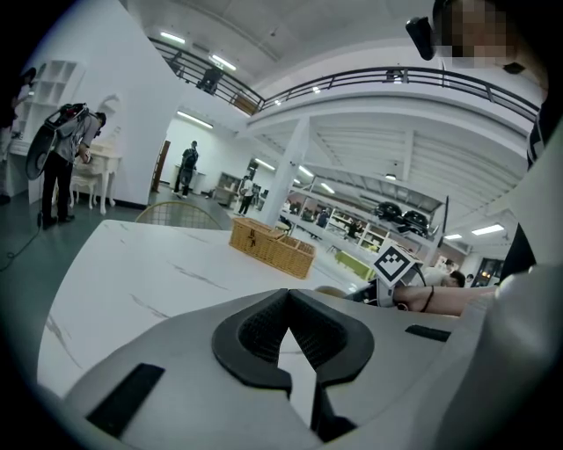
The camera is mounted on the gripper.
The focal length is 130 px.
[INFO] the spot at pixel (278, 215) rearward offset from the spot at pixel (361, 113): 0.94 m
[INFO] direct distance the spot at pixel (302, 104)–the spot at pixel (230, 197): 3.89 m
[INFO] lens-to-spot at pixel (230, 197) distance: 4.75 m
